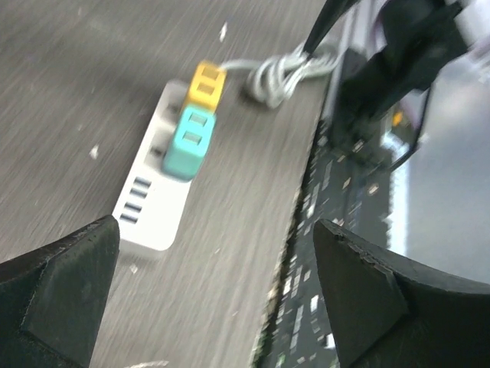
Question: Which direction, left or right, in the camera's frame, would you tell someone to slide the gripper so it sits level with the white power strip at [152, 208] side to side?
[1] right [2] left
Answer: 2

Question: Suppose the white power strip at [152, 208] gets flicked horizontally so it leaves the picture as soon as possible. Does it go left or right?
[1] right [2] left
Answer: 2

